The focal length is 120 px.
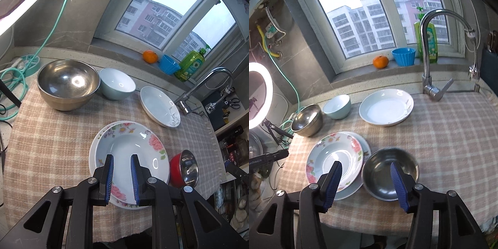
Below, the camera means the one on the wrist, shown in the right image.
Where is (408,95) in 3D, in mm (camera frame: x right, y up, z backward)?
(120, 101, -387)

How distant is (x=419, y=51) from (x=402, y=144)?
0.464m

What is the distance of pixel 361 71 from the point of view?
1.858ft

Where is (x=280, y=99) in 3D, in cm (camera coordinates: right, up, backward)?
(-59.3, 17.9, -57.4)

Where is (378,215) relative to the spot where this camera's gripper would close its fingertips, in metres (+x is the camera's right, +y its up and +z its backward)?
(0.021, -0.156, -0.080)

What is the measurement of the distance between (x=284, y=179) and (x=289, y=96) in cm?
54.7

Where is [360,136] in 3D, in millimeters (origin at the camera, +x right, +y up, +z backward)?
(-36, -33, -329)

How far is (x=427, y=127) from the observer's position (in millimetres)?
318

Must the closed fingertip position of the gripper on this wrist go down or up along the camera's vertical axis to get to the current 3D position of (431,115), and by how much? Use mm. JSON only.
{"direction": "up", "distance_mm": 77}

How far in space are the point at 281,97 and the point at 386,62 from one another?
2.203ft

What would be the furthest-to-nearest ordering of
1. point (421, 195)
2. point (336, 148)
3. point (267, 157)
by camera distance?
point (336, 148) → point (267, 157) → point (421, 195)

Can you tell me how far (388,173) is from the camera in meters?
0.250

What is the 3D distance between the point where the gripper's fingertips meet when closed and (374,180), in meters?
0.134

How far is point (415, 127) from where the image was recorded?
0.329m

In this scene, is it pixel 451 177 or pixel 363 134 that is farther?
pixel 363 134

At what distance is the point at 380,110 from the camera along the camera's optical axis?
1.328 feet

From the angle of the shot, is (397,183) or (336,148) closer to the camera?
(397,183)

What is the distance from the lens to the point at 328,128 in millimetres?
426

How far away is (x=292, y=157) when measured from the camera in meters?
0.386

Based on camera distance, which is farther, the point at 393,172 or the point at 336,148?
the point at 336,148

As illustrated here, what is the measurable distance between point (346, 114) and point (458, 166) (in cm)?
38.9

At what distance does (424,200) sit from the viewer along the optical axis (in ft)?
0.197

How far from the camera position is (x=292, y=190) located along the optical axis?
28.7cm

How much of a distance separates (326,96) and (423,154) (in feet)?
1.887

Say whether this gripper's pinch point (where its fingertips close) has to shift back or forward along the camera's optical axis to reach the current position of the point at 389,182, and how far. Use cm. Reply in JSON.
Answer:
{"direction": "forward", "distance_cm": 11.1}

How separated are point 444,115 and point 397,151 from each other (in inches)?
8.54

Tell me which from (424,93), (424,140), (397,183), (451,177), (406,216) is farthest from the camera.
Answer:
(424,93)
